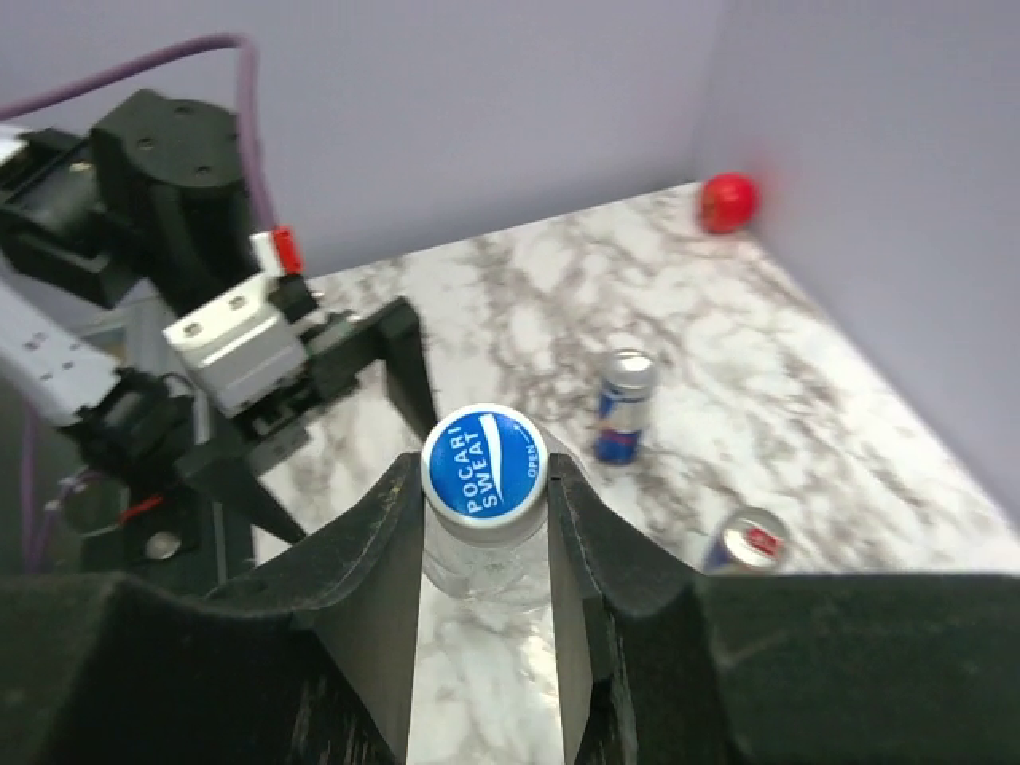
In order to be centred horizontally, the marble would have to be shifted to the left.
the blue cap near (483, 455) is the destination; in depth from the camera, the marble goes closer
Horizontal move in the image needed to bring the marble to the blue cap near (483, 455): left.
